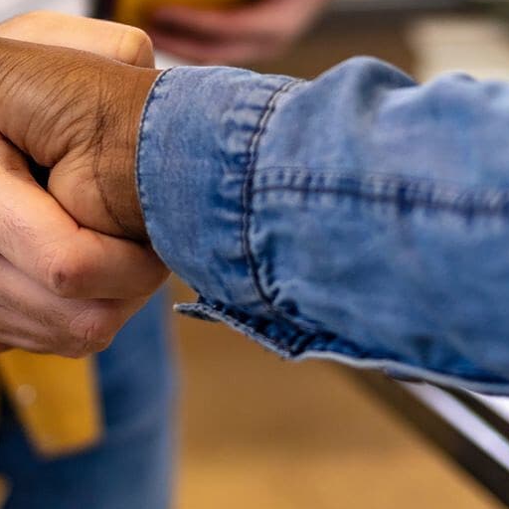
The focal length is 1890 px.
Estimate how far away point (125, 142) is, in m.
0.777
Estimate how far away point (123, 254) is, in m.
0.790
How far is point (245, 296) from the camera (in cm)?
74.7
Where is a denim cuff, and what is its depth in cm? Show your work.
Position in the image: (205, 175)
Endpoints: (205, 68), (207, 299)
Span in pixels = sqrt((207 - 205)^2 + (299 - 68)^2) = 231 px
True span: about 9.2 cm
Depth = focal length * true span / span in pixels = 1890 * 9.2 / 231 = 75.3 cm
